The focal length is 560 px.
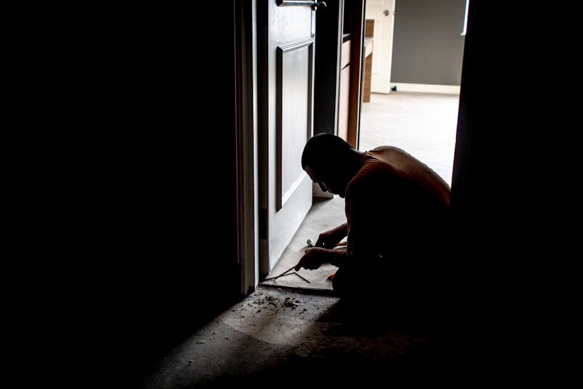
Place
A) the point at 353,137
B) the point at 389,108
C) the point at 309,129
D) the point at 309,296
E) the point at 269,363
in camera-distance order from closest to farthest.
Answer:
the point at 269,363, the point at 309,296, the point at 309,129, the point at 353,137, the point at 389,108

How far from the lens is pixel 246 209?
2.16 metres

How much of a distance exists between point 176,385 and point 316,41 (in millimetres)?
2041

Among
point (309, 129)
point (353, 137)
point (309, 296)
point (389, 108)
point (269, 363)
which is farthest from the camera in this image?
point (389, 108)

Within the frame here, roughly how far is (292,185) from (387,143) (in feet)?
7.21

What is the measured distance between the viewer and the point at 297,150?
2.74 m

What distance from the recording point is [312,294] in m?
2.33

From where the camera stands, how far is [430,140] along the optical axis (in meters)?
4.82

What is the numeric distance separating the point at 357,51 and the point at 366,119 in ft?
6.91

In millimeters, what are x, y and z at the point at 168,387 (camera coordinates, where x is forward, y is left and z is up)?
(1732, 382, -600)

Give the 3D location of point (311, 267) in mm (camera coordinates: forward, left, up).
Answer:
(2209, -77, -291)

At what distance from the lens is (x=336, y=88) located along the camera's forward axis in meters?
3.15

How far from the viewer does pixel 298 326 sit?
6.85 feet

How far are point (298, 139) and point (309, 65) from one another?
1.26 ft

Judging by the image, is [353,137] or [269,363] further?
[353,137]

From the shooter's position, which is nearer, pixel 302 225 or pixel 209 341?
pixel 209 341

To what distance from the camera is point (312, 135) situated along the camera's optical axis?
2.99 m

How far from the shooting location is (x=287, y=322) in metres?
2.12

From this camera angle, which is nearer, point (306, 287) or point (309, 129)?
point (306, 287)

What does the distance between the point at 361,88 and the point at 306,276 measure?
1.68 m

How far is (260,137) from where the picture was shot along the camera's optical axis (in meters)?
2.19

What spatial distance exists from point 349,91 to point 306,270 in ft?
4.96

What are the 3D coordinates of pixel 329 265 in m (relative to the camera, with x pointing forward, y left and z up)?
(2.62, -0.18, -0.33)
